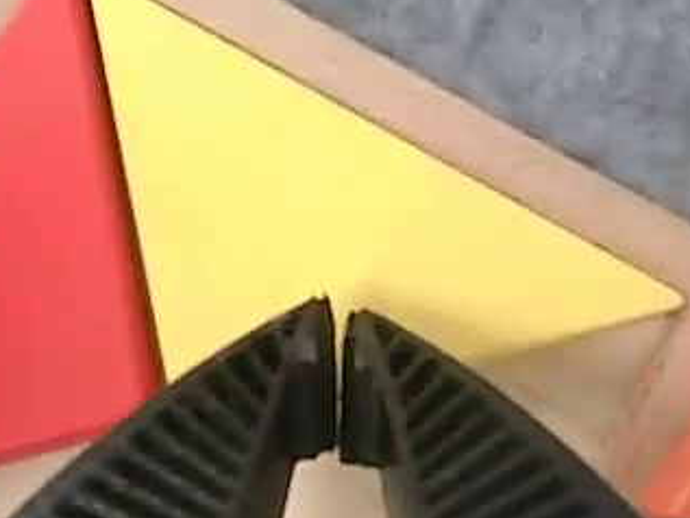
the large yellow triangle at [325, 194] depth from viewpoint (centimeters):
14
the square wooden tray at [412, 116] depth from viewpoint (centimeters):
14
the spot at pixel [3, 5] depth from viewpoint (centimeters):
15
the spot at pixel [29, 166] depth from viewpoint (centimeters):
14
